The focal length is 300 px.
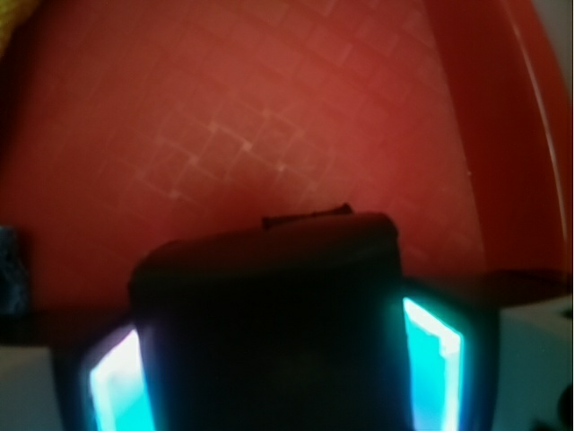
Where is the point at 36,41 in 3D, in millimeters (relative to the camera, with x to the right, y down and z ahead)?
(-54, -41, 61)

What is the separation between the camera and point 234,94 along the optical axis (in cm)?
6.6

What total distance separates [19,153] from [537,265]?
0.121 m

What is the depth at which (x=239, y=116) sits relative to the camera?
0.067 metres

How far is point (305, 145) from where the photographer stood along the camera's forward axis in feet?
0.224

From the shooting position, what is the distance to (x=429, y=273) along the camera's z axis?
0.073m

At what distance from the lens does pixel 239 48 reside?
0.066 m

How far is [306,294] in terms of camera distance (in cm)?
4.2

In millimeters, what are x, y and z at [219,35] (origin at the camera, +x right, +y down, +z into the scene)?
(-12, -42, 65)

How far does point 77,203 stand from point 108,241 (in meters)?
0.011

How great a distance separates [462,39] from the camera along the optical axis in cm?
6.5

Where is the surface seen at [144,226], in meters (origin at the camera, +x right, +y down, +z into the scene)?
(-0.029, 0.002, 0.066)

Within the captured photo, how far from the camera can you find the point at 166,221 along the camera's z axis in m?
0.067

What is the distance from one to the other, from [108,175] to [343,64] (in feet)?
0.196

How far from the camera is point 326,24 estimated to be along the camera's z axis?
0.220 ft

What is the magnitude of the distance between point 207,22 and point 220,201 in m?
0.041

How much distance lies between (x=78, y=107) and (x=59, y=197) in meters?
0.021

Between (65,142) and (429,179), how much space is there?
85 mm
